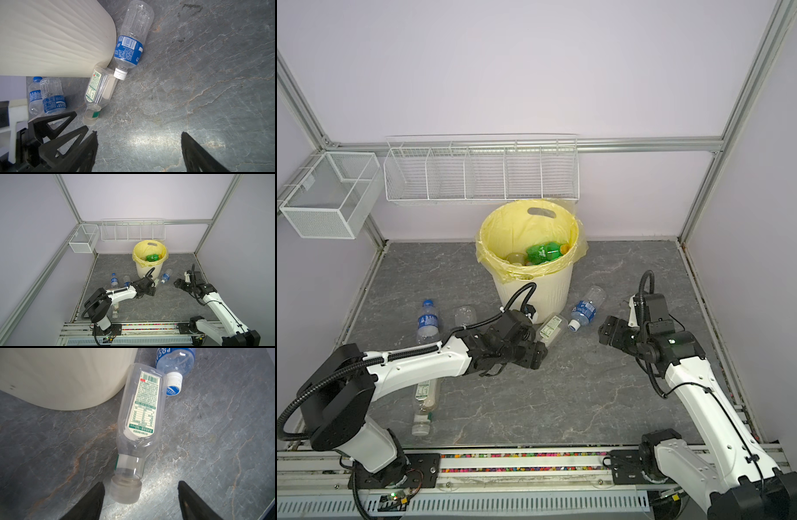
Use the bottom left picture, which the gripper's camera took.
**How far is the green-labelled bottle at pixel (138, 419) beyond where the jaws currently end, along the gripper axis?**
approx. 4.5 centimeters

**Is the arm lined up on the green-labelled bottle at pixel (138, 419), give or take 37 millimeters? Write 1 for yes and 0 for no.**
0

